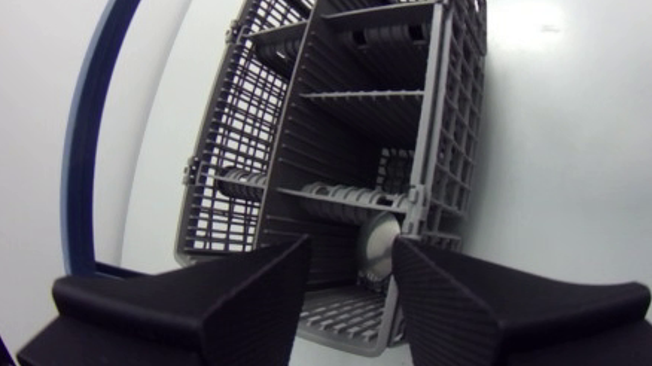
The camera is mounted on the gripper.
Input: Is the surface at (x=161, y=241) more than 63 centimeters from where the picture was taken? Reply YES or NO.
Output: NO
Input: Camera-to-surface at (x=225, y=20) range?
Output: 45.4 centimeters
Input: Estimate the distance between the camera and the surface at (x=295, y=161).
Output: 17.4 centimeters
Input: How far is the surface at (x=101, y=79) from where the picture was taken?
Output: 8.4 centimeters
